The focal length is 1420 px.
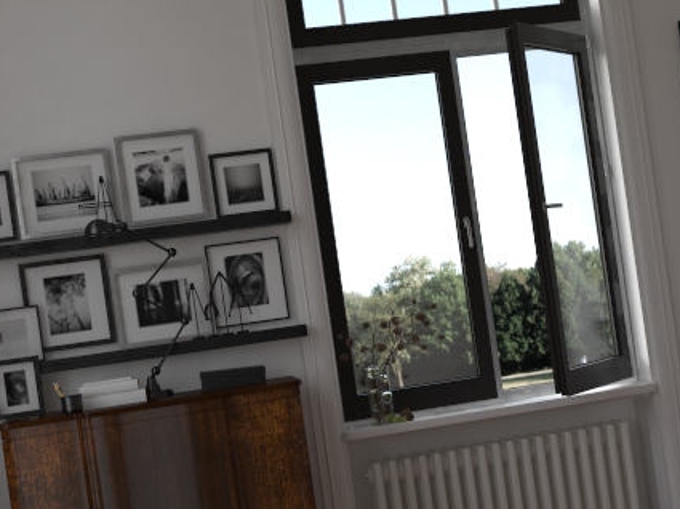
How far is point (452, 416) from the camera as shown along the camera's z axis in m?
6.68

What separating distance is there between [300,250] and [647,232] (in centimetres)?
170

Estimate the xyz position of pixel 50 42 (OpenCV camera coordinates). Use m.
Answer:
(-1.29, -0.95, 6.60)

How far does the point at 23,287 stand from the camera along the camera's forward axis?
6498 mm

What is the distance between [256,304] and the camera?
661 cm

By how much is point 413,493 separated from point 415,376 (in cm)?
58

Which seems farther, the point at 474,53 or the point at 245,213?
the point at 474,53

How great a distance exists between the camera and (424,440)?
23.2ft

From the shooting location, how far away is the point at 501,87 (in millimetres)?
10253

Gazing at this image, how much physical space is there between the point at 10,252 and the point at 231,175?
103 cm

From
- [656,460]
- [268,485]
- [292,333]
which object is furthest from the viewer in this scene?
[656,460]

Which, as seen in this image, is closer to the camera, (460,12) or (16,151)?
(16,151)

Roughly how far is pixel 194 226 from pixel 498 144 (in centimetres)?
423

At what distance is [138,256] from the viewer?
21.6 ft

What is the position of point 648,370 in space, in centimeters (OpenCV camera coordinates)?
(152, 57, 685)

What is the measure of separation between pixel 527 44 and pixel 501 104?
144 inches

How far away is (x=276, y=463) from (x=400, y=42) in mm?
2276

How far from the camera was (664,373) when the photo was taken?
6.81 meters

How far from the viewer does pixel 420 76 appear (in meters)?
7.07

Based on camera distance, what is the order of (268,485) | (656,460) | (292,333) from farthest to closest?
1. (656,460)
2. (292,333)
3. (268,485)

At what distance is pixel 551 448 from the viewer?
690 cm

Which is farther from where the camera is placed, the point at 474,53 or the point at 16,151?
the point at 474,53

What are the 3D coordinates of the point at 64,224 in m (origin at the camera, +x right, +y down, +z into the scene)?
(-1.22, -0.13, 6.53)
